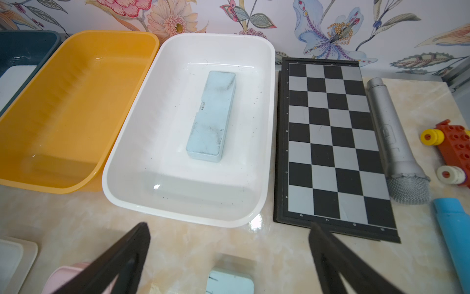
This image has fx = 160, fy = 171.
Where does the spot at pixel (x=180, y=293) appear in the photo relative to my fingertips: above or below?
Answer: below
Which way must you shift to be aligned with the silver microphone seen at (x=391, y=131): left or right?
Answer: right
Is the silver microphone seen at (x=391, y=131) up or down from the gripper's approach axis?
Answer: down
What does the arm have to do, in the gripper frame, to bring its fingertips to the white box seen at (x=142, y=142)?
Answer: left by 17.3 centimeters, then down by 5.6 centimeters, then forward by 22.2 centimeters
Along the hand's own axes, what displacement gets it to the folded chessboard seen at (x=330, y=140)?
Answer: right by 17.2 centimeters, then down by 3.7 centimeters, then forward by 19.4 centimeters
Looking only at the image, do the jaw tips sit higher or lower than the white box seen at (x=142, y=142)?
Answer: lower
